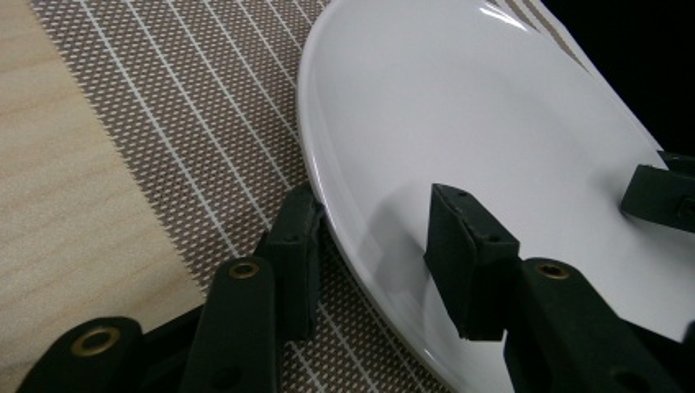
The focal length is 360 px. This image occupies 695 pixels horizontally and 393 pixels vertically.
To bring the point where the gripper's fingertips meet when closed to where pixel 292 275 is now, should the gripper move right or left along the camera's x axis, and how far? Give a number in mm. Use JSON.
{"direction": "left", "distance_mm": 21}

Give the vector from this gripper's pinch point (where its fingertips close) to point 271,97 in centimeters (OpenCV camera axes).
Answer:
(-3.7, -4.3, 1.5)

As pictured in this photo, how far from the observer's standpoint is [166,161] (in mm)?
104

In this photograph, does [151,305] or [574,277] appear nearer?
[574,277]

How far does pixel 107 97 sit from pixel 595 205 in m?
0.20

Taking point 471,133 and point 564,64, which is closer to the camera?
point 471,133

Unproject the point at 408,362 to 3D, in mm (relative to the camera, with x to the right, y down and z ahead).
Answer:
(19, 50, 108)

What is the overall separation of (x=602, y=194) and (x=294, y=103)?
0.15m

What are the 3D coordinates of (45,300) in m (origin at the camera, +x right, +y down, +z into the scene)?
(-0.069, 0.024, 0.081)

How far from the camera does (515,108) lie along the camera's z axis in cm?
17.5

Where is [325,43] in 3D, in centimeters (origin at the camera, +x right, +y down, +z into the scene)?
(-0.7, -5.0, 11.6)

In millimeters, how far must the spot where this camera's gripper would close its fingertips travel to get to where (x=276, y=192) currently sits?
34

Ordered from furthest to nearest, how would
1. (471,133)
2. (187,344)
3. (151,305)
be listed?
(471,133) → (151,305) → (187,344)

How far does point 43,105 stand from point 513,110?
0.599ft

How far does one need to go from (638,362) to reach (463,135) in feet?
0.37

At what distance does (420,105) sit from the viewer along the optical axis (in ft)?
0.47

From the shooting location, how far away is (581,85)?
19.1 cm

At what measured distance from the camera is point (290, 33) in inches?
5.70

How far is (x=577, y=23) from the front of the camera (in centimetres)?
28.2

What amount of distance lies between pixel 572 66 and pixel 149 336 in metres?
0.23

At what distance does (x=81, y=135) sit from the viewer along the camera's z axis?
9.7cm

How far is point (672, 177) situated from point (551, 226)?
2.21 inches

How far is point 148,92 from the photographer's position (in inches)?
4.32

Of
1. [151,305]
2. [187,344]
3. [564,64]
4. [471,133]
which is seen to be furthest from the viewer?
[564,64]

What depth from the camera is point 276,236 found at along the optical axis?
0.08 m

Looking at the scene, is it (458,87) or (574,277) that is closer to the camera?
(574,277)

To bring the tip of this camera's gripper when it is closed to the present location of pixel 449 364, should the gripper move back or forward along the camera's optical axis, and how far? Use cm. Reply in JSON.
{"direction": "back", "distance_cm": 2.7}
